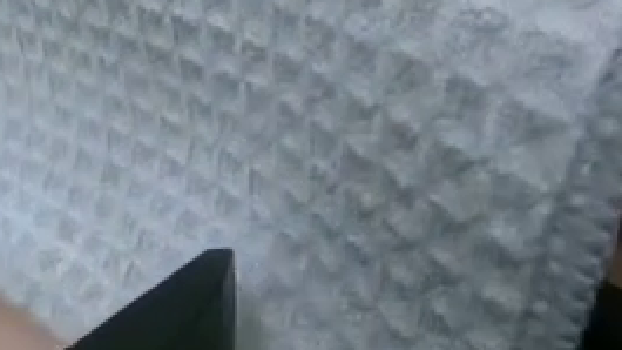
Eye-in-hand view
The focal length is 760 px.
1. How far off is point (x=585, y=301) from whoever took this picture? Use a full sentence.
The camera sees point (x=585, y=301) at a depth of 7.9 cm.
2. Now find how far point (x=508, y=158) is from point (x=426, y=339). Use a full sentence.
Measured in 3D, the distance from point (x=426, y=339) to point (x=508, y=158) is 2.5 cm.
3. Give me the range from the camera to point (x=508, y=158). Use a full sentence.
The depth of point (x=508, y=158) is 7.9 cm.
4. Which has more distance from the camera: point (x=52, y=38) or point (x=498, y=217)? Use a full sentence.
Of the two, point (x=498, y=217) and point (x=52, y=38), the farther is point (x=52, y=38).
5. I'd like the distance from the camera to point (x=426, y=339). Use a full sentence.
As far as I can tell, point (x=426, y=339) is 9.0 cm from the camera.
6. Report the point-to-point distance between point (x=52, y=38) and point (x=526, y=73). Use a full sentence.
Point (x=52, y=38) and point (x=526, y=73) sit about 8.2 cm from each other.
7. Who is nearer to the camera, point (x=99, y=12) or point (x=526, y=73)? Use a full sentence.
Depth-wise, of point (x=99, y=12) and point (x=526, y=73), the nearer is point (x=526, y=73).
